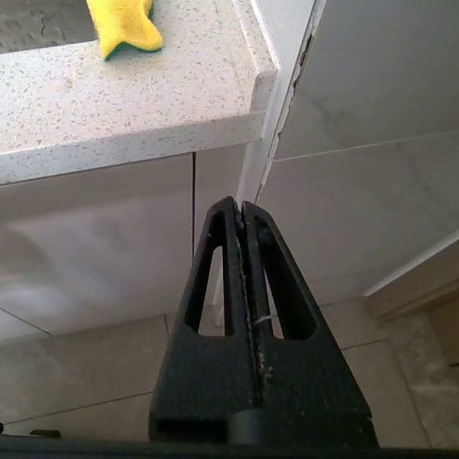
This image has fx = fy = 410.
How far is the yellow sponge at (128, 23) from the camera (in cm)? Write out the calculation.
True size ≈ 4.4 cm
Edge pixels: (95, 30), (150, 20)
Size in pixels = sqrt((150 - 95)^2 + (30 - 20)^2) = 56 px
Distance from the camera = focal length * true size / size in pixels = 410 * 4.4 / 56 = 32.2 cm
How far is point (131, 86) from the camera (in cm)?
31.0
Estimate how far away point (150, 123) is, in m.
0.30
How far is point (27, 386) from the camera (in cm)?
108.6
